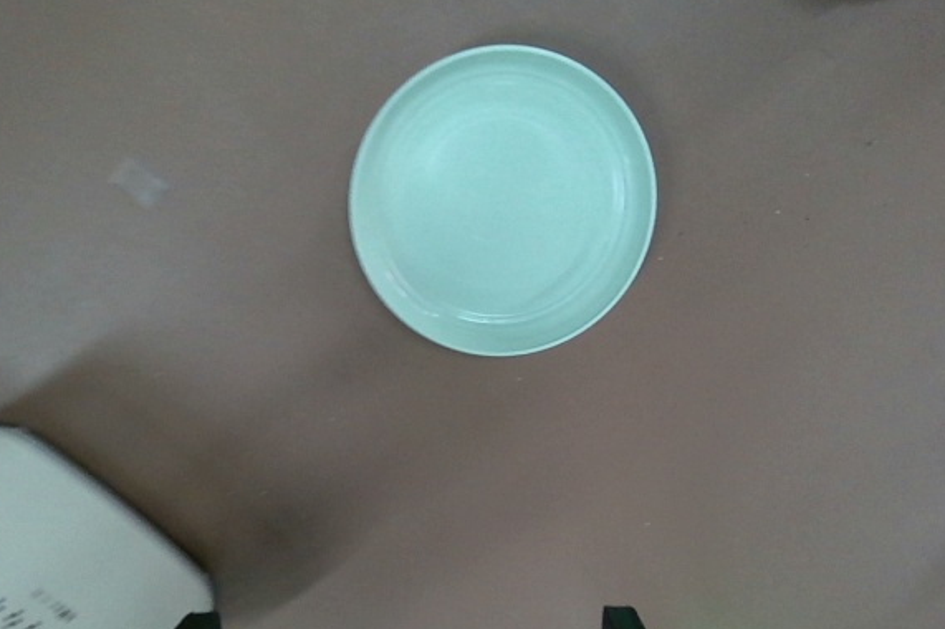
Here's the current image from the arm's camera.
The mint-green plate has a width of 202mm.
Relative to the camera, the toaster sits at a depth of 432mm.
